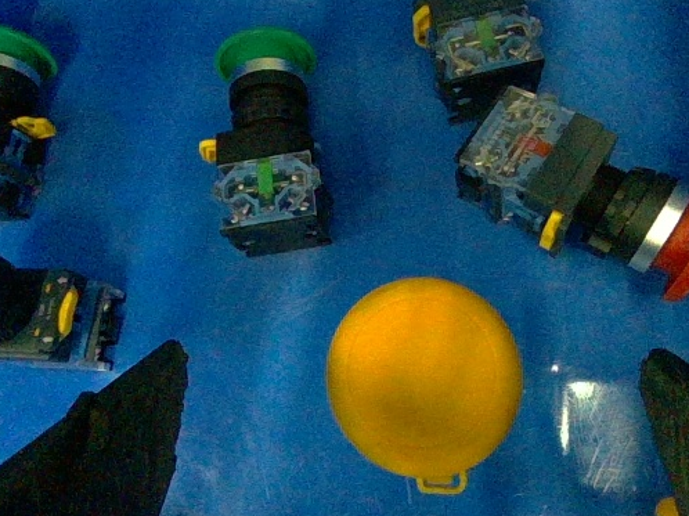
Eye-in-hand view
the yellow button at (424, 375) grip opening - 3.7 cm.
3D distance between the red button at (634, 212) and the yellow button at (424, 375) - 9.0 cm.
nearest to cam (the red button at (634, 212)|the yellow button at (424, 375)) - The yellow button.
